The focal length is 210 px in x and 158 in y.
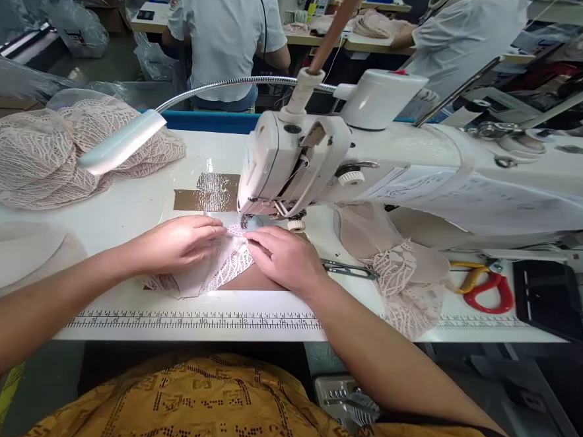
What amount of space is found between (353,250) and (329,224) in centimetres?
6.9

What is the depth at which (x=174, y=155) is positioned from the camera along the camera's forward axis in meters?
0.354

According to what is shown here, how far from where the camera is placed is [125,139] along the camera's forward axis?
107 mm

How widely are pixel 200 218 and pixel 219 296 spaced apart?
141 millimetres

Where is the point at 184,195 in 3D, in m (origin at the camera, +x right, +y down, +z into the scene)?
(-0.188, -0.057, 0.335)

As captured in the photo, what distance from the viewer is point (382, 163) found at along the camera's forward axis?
0.606 ft

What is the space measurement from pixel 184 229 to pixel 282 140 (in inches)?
6.28

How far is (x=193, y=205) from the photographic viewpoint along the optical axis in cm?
32.9

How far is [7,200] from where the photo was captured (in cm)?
18.9

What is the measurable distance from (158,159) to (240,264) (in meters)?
0.290

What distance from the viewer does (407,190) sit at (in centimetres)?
21.8

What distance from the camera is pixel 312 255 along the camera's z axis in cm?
28.5

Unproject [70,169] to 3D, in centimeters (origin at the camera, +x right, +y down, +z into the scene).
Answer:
(-32.1, -9.9, 22.3)

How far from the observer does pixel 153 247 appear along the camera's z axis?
18.6cm

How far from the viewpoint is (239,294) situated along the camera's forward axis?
0.888 feet

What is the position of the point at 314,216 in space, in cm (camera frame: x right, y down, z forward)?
(3.8, -0.5, 40.6)

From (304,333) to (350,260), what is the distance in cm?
15.9
